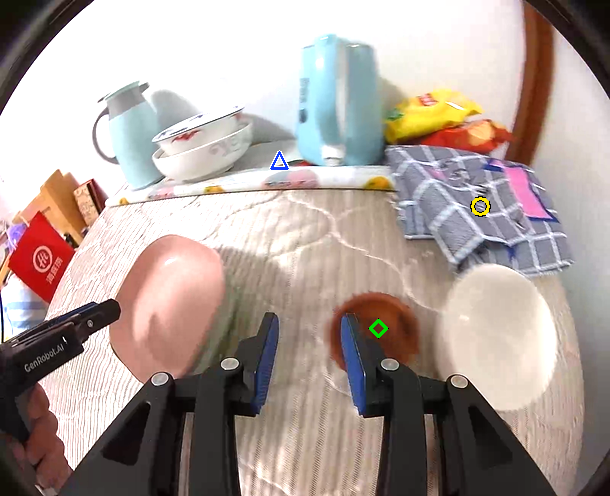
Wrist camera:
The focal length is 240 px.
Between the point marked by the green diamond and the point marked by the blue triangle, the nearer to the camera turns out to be the point marked by the green diamond.
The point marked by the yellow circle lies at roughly 22.6 cm from the camera.
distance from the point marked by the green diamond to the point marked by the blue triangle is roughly 33.7 cm
